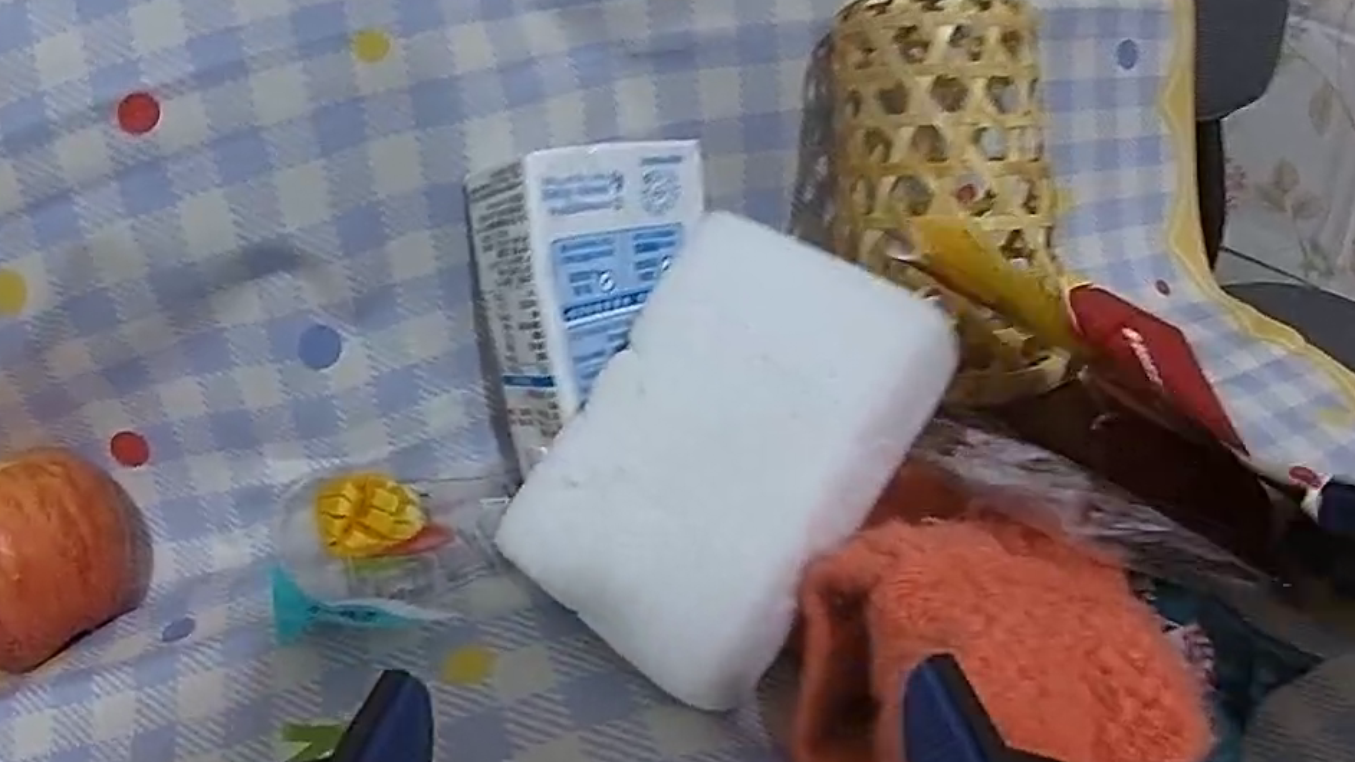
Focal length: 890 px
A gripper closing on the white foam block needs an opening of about 70 millimeters.
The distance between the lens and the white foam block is 196 millimeters.
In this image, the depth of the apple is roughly 216 millimeters.
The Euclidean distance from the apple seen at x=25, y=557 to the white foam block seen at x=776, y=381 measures 224 millimeters.
